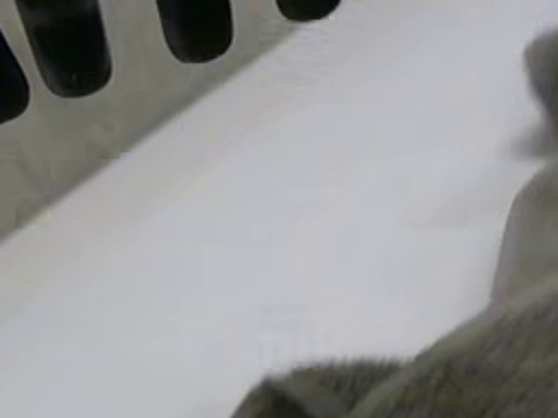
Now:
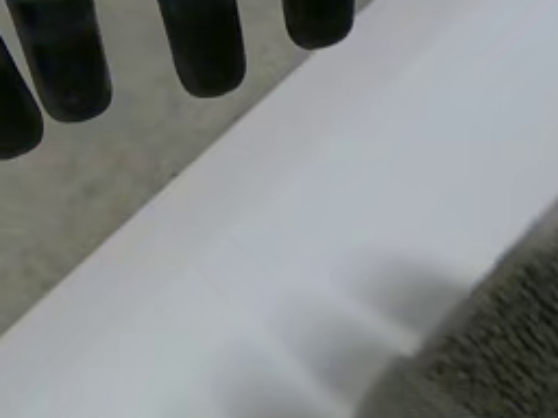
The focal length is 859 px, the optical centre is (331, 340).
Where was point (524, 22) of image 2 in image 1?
[61, 332]
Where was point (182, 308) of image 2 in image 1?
out of view
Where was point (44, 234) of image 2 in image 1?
out of view
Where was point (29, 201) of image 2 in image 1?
out of view
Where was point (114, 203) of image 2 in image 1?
out of view
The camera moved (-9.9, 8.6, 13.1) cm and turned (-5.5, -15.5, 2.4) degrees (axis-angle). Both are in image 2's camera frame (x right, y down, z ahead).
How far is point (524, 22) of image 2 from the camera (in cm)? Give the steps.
In image 1: (61, 332)
Lens distortion: small
Without the rotation = (61, 332) rotated by (5.5, 15.5, -2.4) degrees = (299, 257)
Disparity in y = 257 - 22 = 235 px
Pixels from centre = 257 - 340 = -83 px
Depth = (focal length * move down - pixels from centre * move ahead) / disparity = (859 * 8.6 - (-83) * 13.1) / 235 = (7387.4 - (-1087.3)) / 235 = 8474.7 / 235 = 36.1 cm
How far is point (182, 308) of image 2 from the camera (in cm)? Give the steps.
In image 1: out of view, so can't triangulate
Estimated depth: about 35.7 cm
